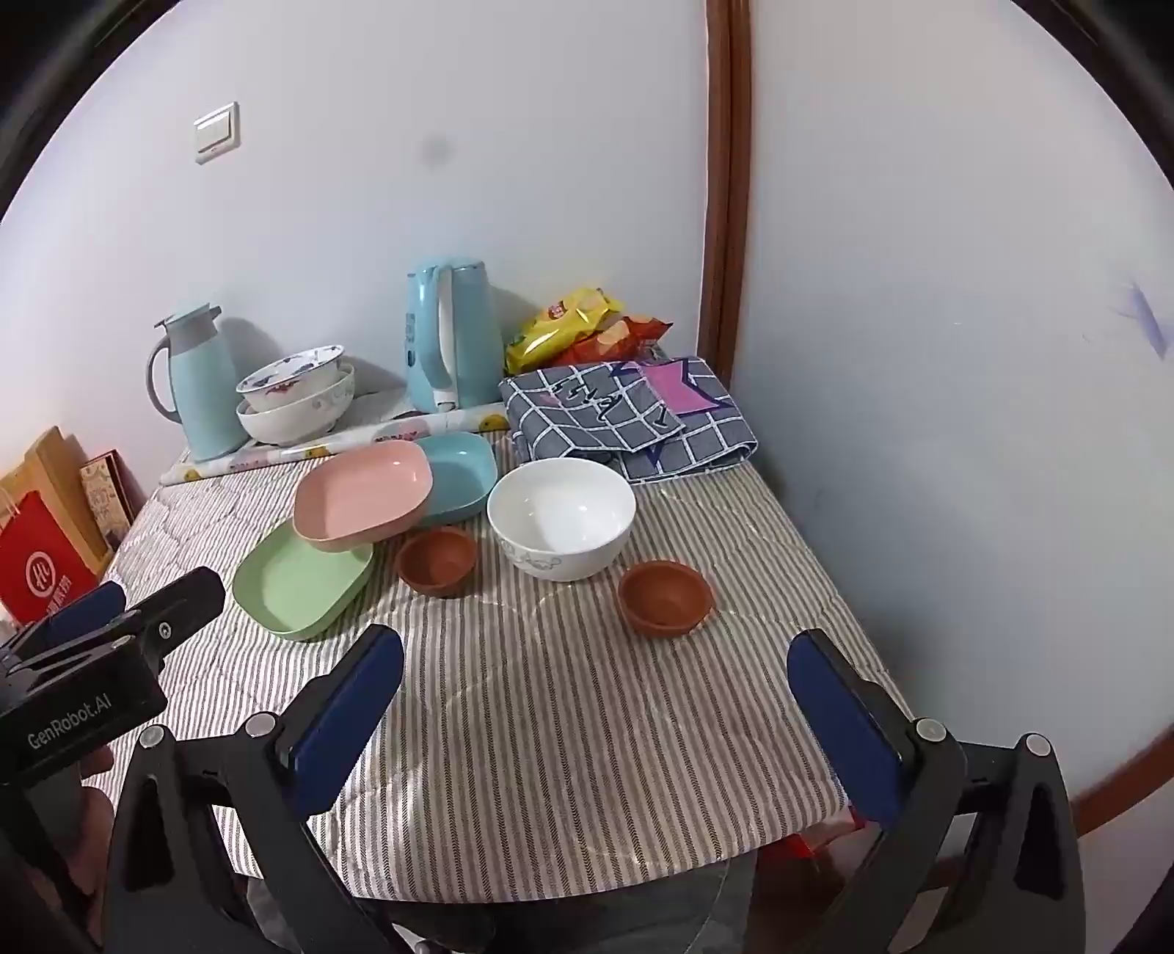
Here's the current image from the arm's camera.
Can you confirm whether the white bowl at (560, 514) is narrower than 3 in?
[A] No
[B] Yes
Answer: [A]
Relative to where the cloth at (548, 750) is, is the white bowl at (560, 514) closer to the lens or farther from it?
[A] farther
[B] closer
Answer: [A]
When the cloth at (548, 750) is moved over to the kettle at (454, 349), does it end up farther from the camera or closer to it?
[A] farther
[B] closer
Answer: [A]
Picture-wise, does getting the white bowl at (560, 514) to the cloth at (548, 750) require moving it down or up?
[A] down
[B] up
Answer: [A]
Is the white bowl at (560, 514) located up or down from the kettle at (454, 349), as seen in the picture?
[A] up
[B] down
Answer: [B]
